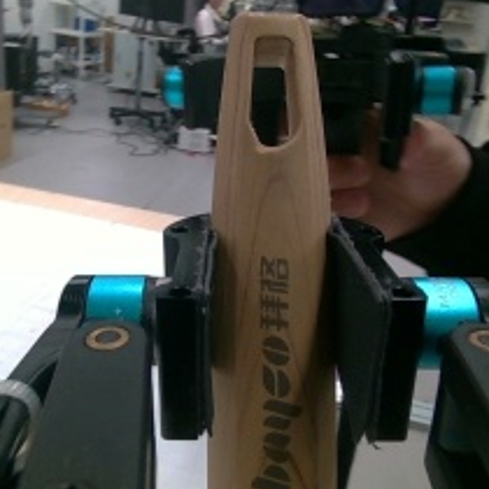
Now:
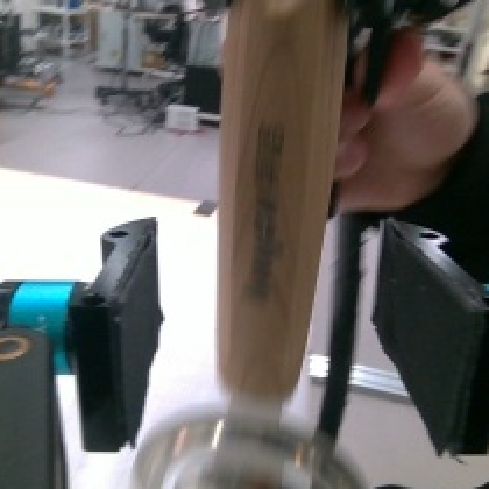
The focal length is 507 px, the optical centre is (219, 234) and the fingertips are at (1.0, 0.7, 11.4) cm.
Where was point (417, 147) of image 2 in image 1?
[420, 192]
